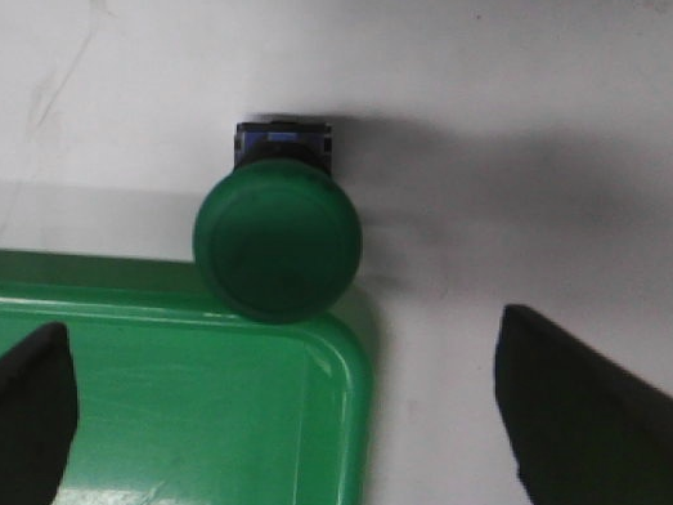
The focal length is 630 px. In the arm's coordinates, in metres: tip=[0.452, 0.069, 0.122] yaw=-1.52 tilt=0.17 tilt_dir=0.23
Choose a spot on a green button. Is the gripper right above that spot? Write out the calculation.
Green button: pixel (276, 227)
Where the gripper would land: (297, 301)
Gap right in the picture: about -0.005 m
Gap up in the picture: about 0.018 m
Picture right, in the arm's axes = (cos(yaw), sin(yaw)) = (cos(-1.52), sin(-1.52)) = (0.051, -0.999)
Picture up, in the arm's axes = (-sin(yaw), cos(yaw)) = (0.999, 0.051)
Move = gap right * picture right + gap up * picture up = -0.005 * (0.051, -0.999) + 0.018 * (0.999, 0.051) = (0.018, 0.006) m
New position = tip + move = (0.452, 0.069) + (0.018, 0.006) = (0.470, 0.075) m
Distance to move = sqrt(0.018^2 + 0.006^2) = 0.019 m
Lined up (within 0.02 m)? 0.019 < 0.02, so yes
